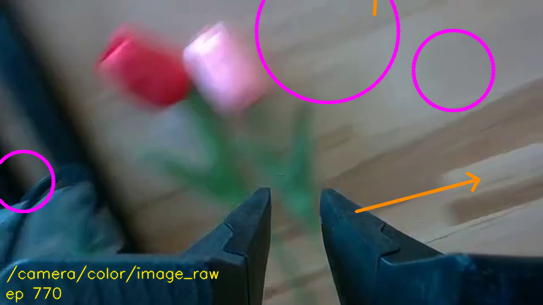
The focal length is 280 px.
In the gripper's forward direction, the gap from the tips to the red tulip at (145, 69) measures 0.06 m.
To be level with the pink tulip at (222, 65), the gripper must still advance 0.07 m.
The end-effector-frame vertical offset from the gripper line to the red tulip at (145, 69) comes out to 0.05 m up.
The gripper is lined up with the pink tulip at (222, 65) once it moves 0.04 m left and 0.05 m up.
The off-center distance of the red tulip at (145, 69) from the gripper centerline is 0.08 m left.
